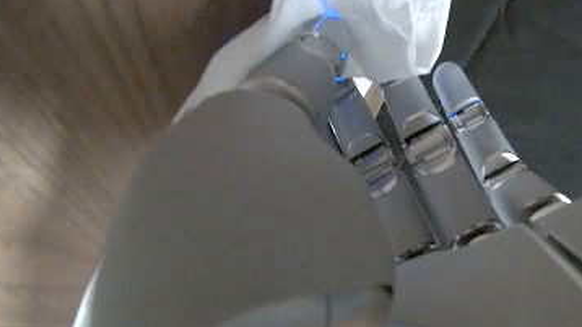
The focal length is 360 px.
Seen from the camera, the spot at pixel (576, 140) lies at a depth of 425 mm.
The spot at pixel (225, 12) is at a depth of 132 mm.
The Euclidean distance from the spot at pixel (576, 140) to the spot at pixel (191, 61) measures 512 mm.
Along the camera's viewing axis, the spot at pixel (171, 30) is 118 mm out.
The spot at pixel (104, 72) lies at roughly 109 mm from the camera.
